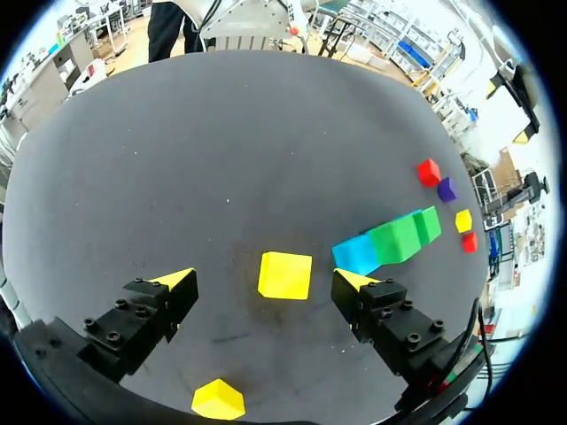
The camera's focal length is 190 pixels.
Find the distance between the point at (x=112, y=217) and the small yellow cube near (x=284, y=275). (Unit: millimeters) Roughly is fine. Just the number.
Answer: 156
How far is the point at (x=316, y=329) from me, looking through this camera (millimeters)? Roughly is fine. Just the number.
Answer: 132
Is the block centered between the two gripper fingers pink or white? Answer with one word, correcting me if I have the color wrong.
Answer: Yellow
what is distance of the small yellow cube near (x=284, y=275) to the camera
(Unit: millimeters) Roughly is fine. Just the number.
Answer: 114
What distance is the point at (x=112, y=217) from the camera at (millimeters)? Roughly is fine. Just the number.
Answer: 124
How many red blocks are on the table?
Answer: There are two red blocks on the table.
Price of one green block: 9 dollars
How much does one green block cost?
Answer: One green block costs 9 dollars.
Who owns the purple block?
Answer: Can't tell from the photo.
